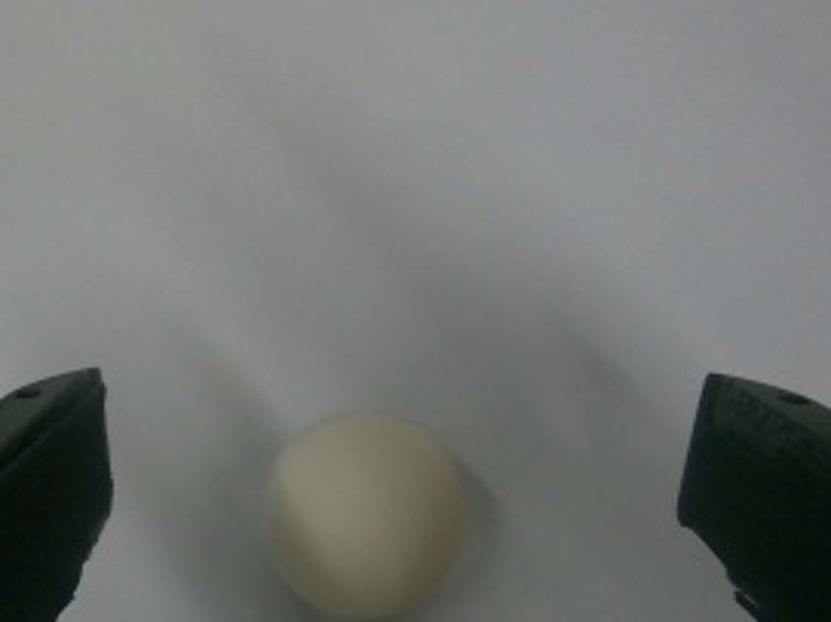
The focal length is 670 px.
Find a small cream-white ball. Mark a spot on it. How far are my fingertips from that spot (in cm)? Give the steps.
Where the fingertips would meet: pixel (379, 405), depth ≈ 11.2 cm
Small cream-white ball: pixel (366, 516), depth ≈ 12.2 cm
Forward = object depth − fingertip depth = 12.2 − 11.2 = 1.0 cm
Right of the fingertips ≈ -0.2 cm
Down from the fingertips ≈ 2.1 cm
Total distance = √(forward² + right² + down²) = √(1.0² + (-0.2)² + 2.1²) = 2.3 cm
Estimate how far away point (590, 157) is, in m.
0.186
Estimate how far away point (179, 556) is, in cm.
15.1
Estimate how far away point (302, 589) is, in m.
0.128
